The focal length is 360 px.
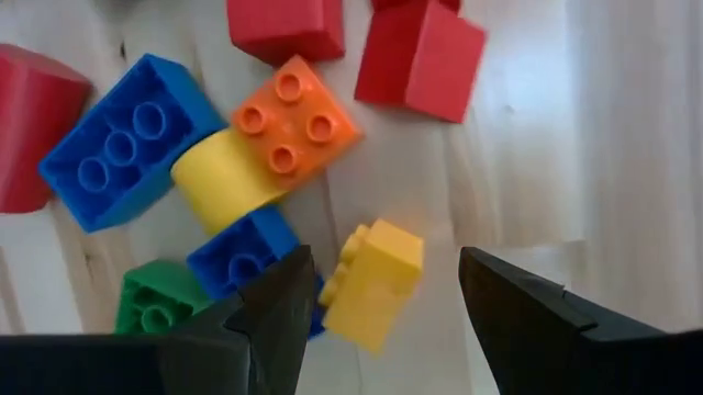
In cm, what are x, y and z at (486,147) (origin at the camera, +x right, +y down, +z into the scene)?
(4.5, -1.8, 12.2)

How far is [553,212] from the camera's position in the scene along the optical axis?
12.1cm

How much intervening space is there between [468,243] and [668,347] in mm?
86

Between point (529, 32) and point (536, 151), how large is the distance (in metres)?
0.039

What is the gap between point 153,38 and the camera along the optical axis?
0.140 meters

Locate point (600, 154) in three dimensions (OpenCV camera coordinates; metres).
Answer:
(0.080, -0.015, 0.116)

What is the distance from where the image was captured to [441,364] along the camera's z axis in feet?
0.449

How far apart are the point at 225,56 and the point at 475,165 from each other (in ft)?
0.333

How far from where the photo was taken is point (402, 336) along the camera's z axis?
138 millimetres

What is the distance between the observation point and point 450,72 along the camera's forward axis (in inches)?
4.39

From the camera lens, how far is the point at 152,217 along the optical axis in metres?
0.153

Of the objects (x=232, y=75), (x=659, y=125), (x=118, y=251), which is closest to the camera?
(x=659, y=125)

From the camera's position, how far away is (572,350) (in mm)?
59

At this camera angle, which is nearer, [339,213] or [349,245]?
[349,245]

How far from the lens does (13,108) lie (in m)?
0.127

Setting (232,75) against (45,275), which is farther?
(45,275)

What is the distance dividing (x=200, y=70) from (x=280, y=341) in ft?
0.369
